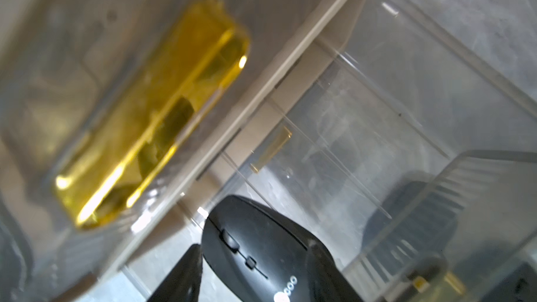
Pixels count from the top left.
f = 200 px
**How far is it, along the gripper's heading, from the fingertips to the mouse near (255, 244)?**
about 2.6cm

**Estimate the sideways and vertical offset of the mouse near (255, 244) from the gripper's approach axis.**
0.1cm to the right, 2.6cm down

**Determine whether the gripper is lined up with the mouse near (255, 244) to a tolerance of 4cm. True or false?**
true

